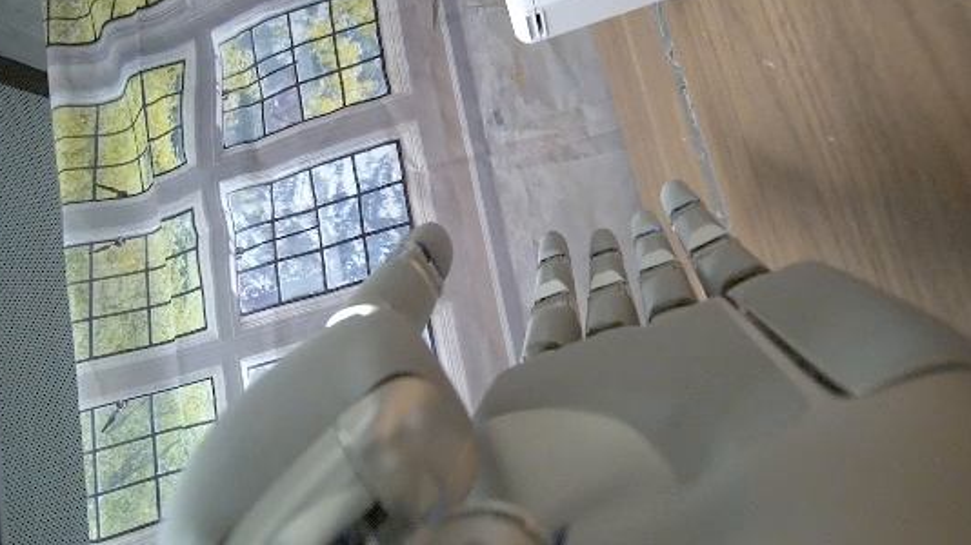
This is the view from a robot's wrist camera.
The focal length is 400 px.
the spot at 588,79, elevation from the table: 2.2 cm.
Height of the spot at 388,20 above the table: 27.1 cm.
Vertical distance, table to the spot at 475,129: 18.7 cm.
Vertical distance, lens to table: 9.5 cm.
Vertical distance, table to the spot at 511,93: 12.8 cm.
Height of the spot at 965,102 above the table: 0.0 cm.
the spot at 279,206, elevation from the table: 48.0 cm.
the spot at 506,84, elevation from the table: 13.1 cm.
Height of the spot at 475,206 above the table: 21.1 cm.
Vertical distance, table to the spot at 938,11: 0.0 cm.
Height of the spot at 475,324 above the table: 24.5 cm.
